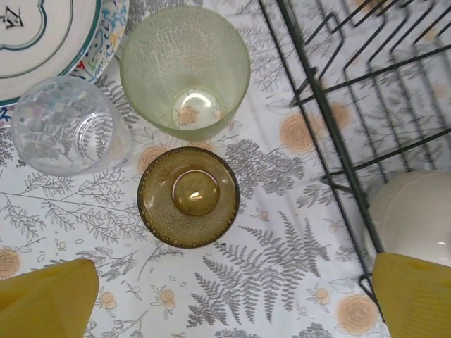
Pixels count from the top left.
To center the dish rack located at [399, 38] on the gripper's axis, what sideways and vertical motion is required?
Right 18.3 cm; up 7.1 cm.
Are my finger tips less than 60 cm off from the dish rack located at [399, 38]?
Yes.
